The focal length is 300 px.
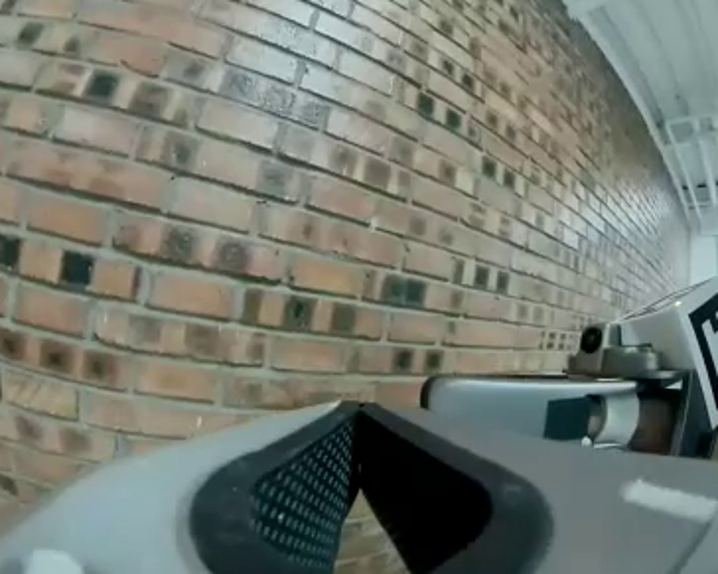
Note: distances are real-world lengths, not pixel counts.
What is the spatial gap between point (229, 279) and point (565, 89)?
46.02 inches

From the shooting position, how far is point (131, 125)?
295mm

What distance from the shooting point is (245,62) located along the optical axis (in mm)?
351

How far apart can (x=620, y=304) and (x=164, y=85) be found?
63.92 inches

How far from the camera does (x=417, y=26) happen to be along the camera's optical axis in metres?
0.482

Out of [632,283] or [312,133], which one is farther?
[632,283]

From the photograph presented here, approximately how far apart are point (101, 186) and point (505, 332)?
792 mm

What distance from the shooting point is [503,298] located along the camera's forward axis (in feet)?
2.100

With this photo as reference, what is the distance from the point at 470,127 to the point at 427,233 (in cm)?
27.2

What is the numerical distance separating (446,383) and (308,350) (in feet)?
1.083

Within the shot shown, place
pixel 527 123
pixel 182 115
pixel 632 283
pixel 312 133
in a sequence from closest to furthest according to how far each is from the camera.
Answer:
pixel 182 115
pixel 312 133
pixel 527 123
pixel 632 283

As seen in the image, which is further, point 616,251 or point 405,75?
point 616,251

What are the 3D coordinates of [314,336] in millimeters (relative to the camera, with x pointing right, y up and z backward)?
(-66, -75, -443)

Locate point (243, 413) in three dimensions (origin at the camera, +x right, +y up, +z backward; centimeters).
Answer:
(-16.6, -18.5, -40.1)

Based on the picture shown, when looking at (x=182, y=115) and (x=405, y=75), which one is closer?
(x=182, y=115)

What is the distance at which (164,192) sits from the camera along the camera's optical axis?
328mm

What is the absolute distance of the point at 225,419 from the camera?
390mm

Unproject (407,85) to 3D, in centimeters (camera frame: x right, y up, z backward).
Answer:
(9.2, 37.5, -48.1)

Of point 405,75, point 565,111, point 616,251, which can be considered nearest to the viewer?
point 405,75

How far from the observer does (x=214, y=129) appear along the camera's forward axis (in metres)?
0.346

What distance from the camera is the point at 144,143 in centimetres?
30.8

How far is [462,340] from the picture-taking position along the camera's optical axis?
23.14 inches

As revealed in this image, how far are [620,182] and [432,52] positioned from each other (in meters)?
1.137
